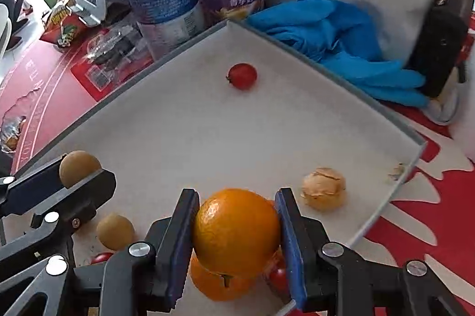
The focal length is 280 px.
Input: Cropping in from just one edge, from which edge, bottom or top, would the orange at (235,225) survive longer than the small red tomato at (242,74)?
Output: Top
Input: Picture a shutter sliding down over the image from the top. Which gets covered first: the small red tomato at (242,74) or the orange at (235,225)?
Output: The small red tomato
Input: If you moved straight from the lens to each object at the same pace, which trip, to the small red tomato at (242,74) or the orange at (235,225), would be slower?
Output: The small red tomato
